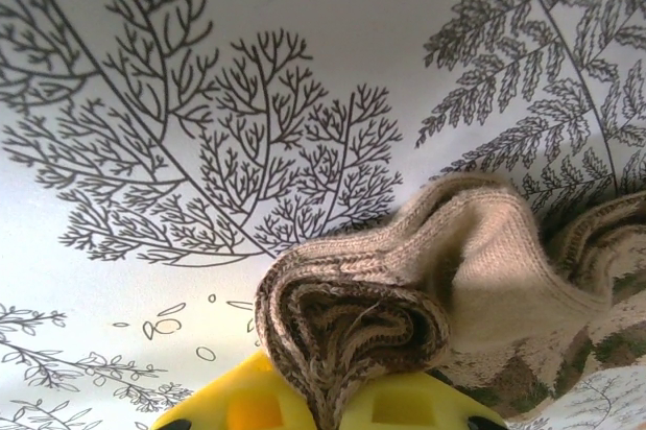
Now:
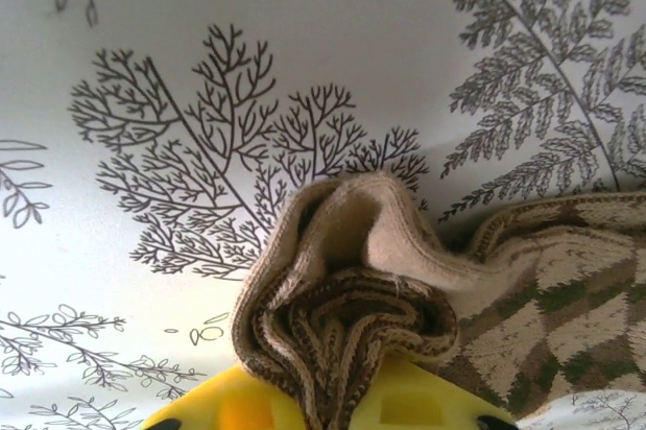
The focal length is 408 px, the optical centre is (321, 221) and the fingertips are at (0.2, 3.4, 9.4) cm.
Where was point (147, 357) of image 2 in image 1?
[97, 354]
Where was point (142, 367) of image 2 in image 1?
[93, 365]
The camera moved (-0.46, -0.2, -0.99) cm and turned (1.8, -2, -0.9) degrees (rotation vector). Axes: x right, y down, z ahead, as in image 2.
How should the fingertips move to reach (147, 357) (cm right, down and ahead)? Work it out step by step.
In image 1: (97, 354)
Lens distortion: small
Without the rotation = (97, 354) rotated by (-1.8, 2, 0.9) degrees = (111, 362)
Shift in x = 111 − 147 = -36 px
Pixels from centre = 111 − 321 = -210 px
Depth = (focal length × move right − pixels from centre × move ahead) / shift = (408 × (-0.46) − (-210) × (-0.99)) / (-36) = (-187.68 − 207.9) / (-36) = -395.58 / (-36) = 11.0 cm
Right of the camera = (x − centre x) × depth / focal length = (147 − 321) × 11.0 / 408 = -4.7 cm
Down from the camera = (y − centre y) × depth / focal length = (357 − 221) × 11.0 / 408 = 3.7 cm
Offset = (right, down, depth) − fingertips = (-4.7, 3.7, 11.0) − (0.2, 3.4, 9.4) = (-4.9, 0.3, 1.6) cm
Between the fingers? maybe
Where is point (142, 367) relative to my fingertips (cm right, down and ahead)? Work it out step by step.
In image 1: (93, 365)
Lens distortion: small
Without the rotation = (93, 365) rotated by (-1.8, 2, 0.9) degrees = (107, 373)
Shift in x = 107 − 142 = -35 px
Pixels from centre = 107 − 321 = -214 px
Depth = (focal length × move right − pixels from centre × move ahead) / shift = (408 × (-0.46) − (-214) × (-0.99)) / (-35) = (-187.68 − 211.86) / (-35) = -399.54 / (-35) = 11.4 cm
Right of the camera = (x − centre x) × depth / focal length = (142 − 321) × 11.4 / 408 = -5.0 cm
Down from the camera = (y − centre y) × depth / focal length = (367 − 221) × 11.4 / 408 = 4.1 cm
Offset = (right, down, depth) − fingertips = (-5.0, 4.1, 11.4) − (0.2, 3.4, 9.4) = (-5.2, 0.7, 2.0) cm
Between the fingers? no
